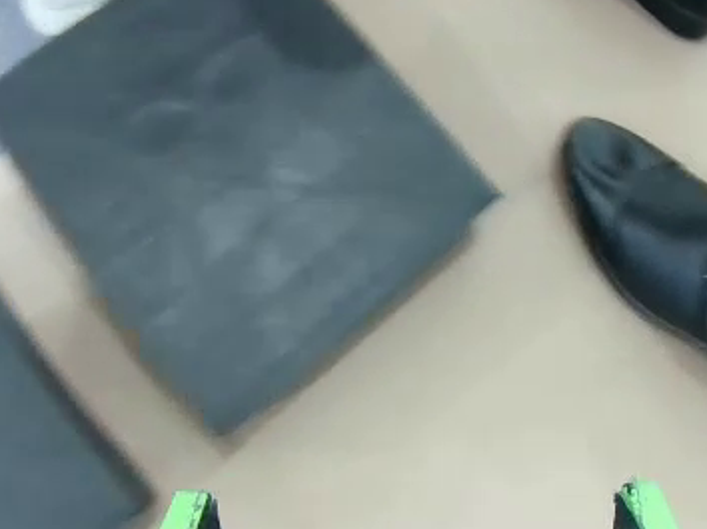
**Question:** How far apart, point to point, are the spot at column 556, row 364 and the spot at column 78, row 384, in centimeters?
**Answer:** Best guess: 31.0 cm.

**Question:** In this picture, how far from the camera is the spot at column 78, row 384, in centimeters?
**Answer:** The camera is 44.6 cm from the spot at column 78, row 384.

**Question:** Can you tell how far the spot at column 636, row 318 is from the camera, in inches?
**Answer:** Roughly 17.9 in from the viewpoint.

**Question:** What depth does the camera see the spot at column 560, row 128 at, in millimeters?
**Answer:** The spot at column 560, row 128 sits about 509 mm away.

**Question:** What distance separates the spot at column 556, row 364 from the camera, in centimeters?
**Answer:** Roughly 44.5 cm from the viewpoint.

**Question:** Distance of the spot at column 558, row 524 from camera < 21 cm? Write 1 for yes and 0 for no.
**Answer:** 0

